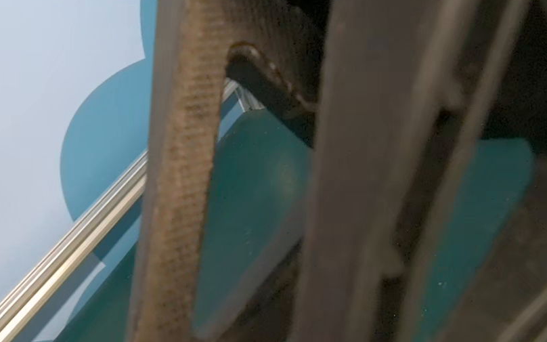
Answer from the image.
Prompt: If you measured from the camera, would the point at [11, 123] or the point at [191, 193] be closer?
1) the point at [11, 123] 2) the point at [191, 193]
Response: 2) the point at [191, 193]

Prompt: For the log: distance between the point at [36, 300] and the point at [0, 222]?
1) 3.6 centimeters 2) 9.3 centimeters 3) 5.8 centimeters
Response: 2) 9.3 centimeters

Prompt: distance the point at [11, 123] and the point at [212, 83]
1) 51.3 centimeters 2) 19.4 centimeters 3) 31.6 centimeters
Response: 1) 51.3 centimeters

